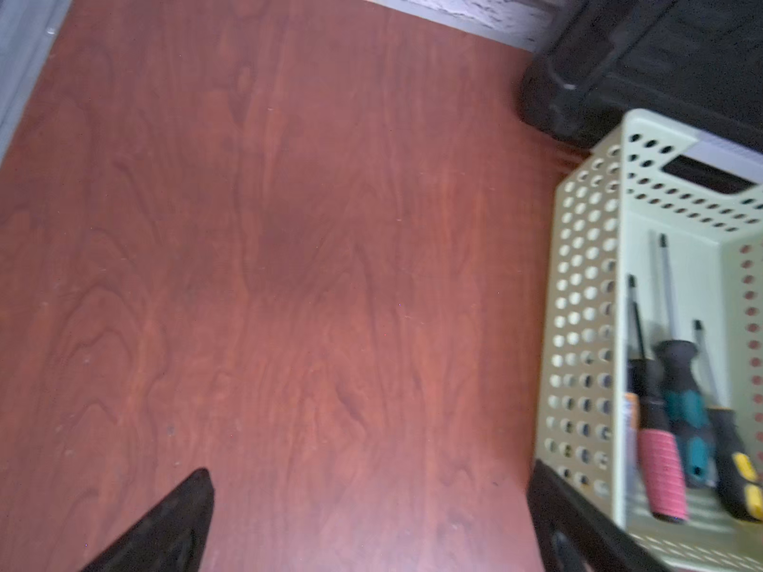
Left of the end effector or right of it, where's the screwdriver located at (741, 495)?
right

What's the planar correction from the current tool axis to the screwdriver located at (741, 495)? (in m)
Move the gripper 0.299 meters right and 0.164 meters down.

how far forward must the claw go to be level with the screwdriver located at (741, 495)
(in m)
The screwdriver located at (741, 495): 0.098 meters.

